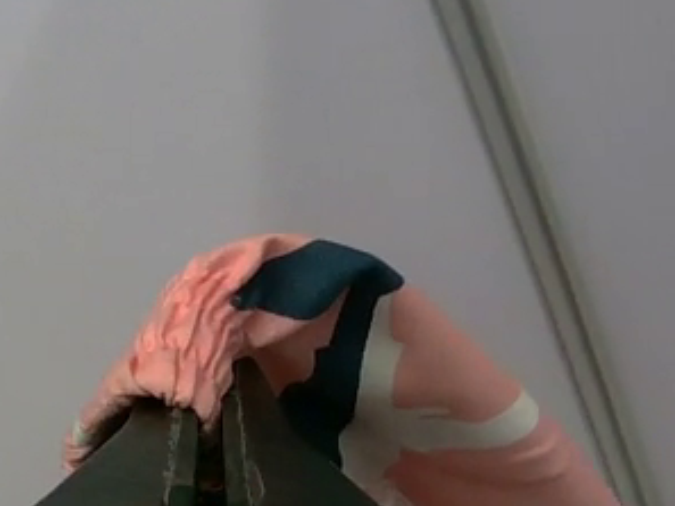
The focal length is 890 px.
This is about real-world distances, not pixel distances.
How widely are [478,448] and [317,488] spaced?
8.1cm

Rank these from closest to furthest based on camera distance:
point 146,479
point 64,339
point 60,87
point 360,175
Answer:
1. point 146,479
2. point 60,87
3. point 64,339
4. point 360,175

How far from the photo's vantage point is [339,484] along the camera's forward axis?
3.62 inches

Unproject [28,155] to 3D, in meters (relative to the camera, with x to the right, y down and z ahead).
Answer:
(-0.222, -0.070, 0.618)

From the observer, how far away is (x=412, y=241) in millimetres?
745

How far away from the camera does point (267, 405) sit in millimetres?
118

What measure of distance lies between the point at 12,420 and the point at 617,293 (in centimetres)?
48.3

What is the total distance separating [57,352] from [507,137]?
0.39 m

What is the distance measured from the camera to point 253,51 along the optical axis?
0.66m

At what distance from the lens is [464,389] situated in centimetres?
15.8

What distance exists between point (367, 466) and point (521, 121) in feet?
1.93

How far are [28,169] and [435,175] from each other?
12.62 inches

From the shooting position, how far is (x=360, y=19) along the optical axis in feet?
2.23

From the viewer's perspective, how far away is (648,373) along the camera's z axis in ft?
2.46

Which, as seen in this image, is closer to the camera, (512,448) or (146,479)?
(146,479)

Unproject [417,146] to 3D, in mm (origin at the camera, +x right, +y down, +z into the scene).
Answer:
(61, -85, 723)

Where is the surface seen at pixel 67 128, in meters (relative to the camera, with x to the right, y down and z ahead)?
(-0.194, -0.090, 0.623)

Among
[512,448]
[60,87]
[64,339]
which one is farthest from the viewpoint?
[64,339]

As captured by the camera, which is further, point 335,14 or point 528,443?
point 335,14

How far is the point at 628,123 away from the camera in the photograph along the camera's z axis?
620 millimetres

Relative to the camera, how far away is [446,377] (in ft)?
0.51
